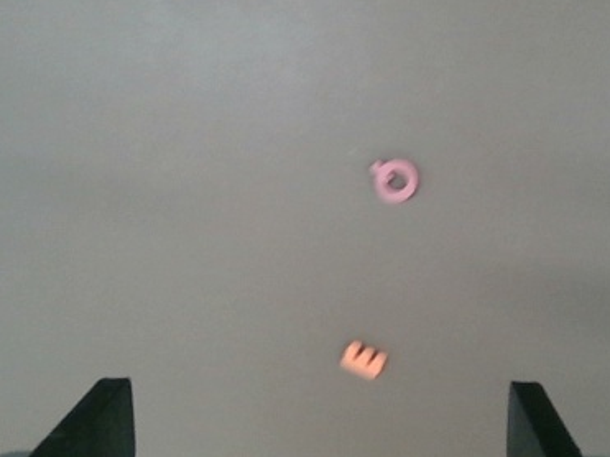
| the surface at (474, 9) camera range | 47 cm. |
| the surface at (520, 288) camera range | 51 cm. |
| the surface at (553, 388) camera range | 51 cm. |
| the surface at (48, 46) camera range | 56 cm. |
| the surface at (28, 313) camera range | 61 cm. |
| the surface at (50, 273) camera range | 60 cm. |
